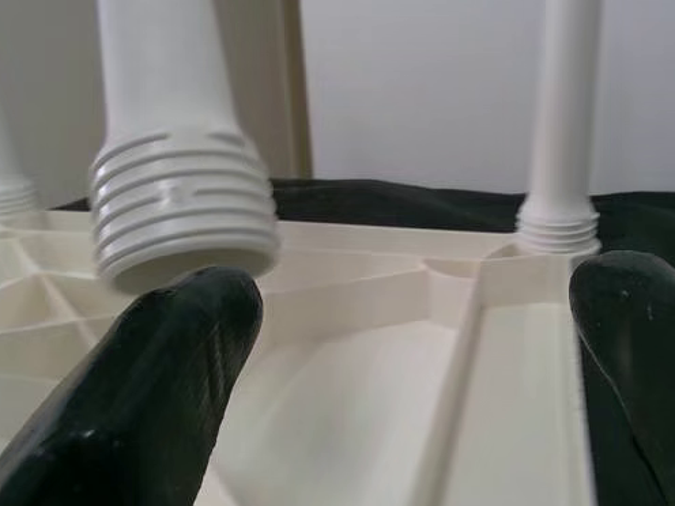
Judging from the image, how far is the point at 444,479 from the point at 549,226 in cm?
approx 18.4 centimeters
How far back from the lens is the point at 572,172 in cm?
I'd say 32.3 centimeters.
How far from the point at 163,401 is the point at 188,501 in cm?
I'd say 2.0 centimeters.
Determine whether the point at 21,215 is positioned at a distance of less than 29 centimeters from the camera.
Nope.
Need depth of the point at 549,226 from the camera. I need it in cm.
Estimated at 31.9 centimeters.
